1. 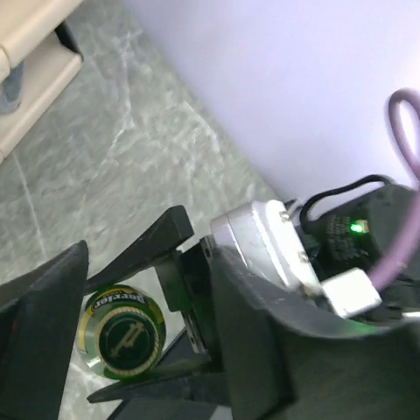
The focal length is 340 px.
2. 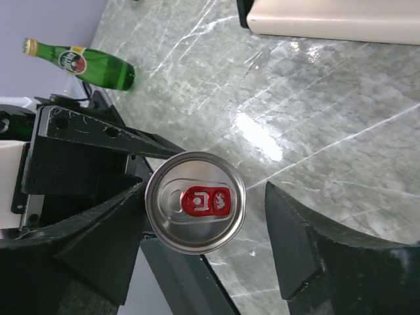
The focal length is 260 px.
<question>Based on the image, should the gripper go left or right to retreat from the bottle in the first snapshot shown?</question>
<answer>right</answer>
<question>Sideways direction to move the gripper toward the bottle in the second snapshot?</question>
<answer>left</answer>
